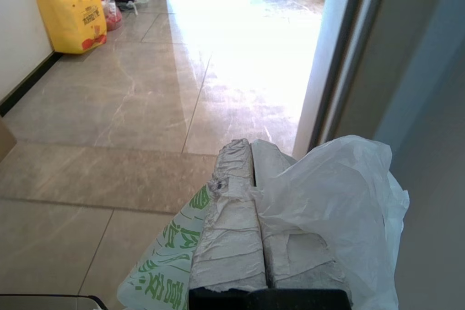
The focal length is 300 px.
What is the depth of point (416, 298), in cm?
51.7
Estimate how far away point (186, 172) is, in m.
0.986
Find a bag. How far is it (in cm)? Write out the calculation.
Position in the image: (72, 17)
Edge pixels: (45, 27), (105, 27)
Apparent size = 105 − 45 = 60 px
Real size ≈ 28.8 cm
Depth = focal length × real size ÷ apparent size = 300 × 28.8 ÷ 60 = 144.0 cm
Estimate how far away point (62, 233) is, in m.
0.834
